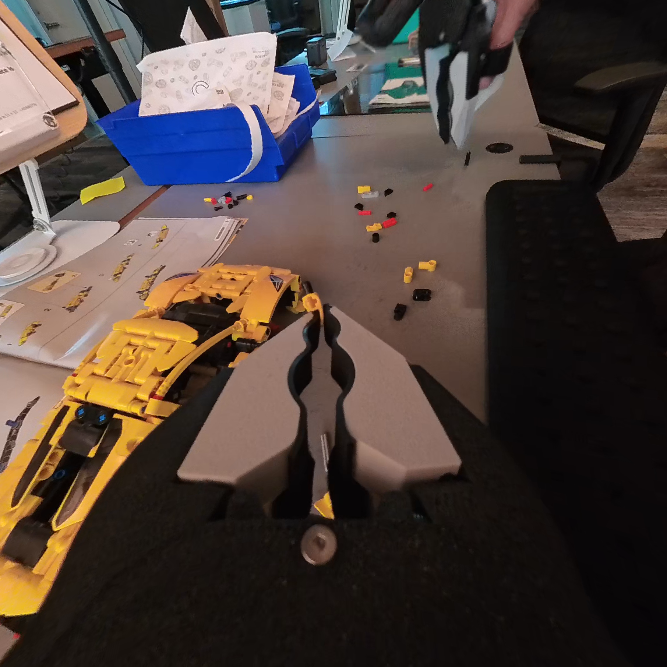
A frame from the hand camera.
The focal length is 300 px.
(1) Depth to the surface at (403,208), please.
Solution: 370 mm
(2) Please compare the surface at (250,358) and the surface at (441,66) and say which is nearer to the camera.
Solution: the surface at (250,358)
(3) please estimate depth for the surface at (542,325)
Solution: 212 mm
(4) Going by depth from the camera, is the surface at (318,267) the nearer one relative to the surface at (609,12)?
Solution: yep
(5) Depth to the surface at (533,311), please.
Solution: 221 mm
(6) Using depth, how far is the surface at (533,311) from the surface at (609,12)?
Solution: 1087 mm
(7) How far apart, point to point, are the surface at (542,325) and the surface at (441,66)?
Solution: 318 mm
